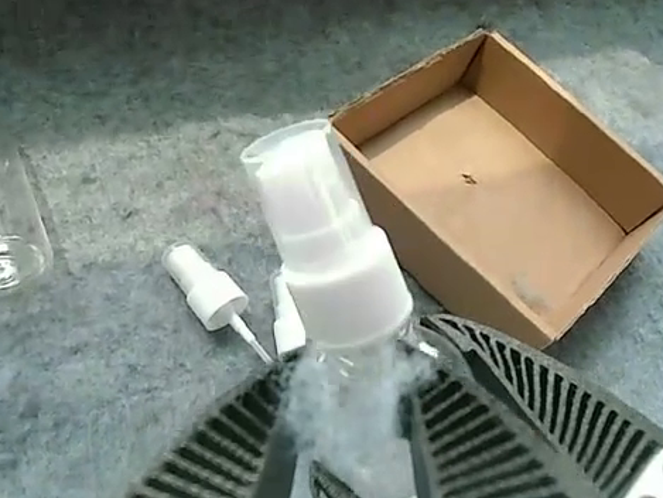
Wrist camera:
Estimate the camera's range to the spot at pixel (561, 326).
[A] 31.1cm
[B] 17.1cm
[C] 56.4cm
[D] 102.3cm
A
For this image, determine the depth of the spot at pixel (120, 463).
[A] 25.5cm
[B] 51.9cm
A
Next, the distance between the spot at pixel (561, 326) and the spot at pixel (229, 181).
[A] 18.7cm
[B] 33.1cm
A
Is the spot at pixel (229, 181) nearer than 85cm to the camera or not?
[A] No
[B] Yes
B
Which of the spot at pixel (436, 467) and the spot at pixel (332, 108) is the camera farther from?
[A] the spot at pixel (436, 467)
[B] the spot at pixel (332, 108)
B
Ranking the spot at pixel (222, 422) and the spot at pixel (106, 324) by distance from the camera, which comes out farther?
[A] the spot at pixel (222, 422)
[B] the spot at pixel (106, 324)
B
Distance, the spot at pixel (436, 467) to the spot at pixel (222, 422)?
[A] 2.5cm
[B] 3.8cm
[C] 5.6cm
B
